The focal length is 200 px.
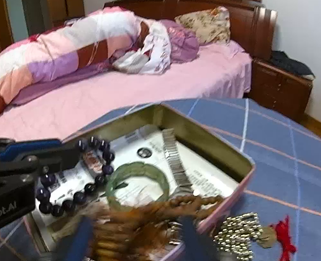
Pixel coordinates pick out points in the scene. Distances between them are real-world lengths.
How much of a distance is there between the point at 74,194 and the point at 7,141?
0.272ft

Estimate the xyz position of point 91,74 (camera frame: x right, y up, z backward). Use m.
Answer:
(-0.321, 0.279, -0.886)

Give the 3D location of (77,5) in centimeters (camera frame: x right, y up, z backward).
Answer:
(-118.0, 206.3, -245.7)

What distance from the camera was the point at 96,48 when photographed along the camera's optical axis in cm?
81.2

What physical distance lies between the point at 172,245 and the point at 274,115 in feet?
1.009

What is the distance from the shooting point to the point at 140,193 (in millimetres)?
190

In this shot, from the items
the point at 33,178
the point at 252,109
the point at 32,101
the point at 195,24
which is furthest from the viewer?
the point at 195,24

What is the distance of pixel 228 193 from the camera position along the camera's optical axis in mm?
191

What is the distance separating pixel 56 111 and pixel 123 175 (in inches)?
21.17

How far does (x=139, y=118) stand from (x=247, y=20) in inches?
65.64

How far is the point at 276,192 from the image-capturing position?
200 mm

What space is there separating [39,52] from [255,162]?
0.892 meters

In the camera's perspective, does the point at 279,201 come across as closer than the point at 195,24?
Yes

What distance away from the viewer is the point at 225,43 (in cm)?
140.2

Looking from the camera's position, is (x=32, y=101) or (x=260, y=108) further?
(x=32, y=101)

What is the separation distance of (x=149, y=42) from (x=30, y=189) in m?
1.026

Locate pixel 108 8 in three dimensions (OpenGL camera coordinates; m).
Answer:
(-0.241, 0.662, -0.875)

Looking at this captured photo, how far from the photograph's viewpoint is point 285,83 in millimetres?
1292

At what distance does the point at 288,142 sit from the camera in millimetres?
273

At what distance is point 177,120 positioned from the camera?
9.61 inches

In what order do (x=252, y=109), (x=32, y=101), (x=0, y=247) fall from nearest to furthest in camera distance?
(x=0, y=247), (x=252, y=109), (x=32, y=101)

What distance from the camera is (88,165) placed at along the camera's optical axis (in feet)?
0.681

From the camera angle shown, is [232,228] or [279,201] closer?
[232,228]
